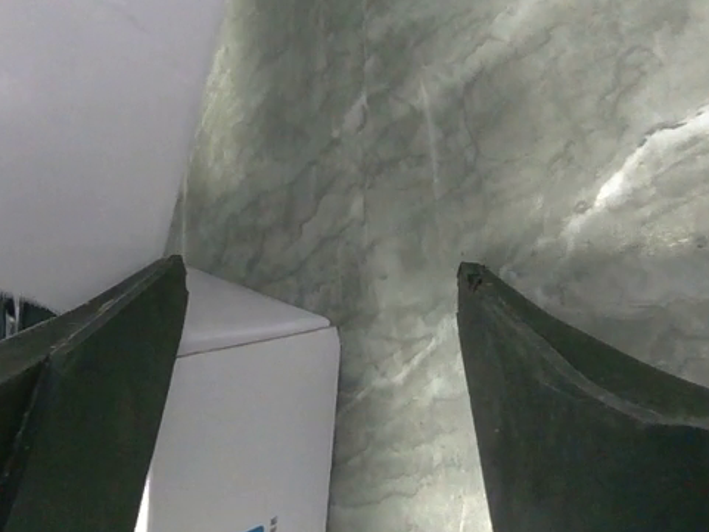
Query: From the tips of the fingers, how far is it to the white box at [236, 495]? [inches]
Result: 2.4
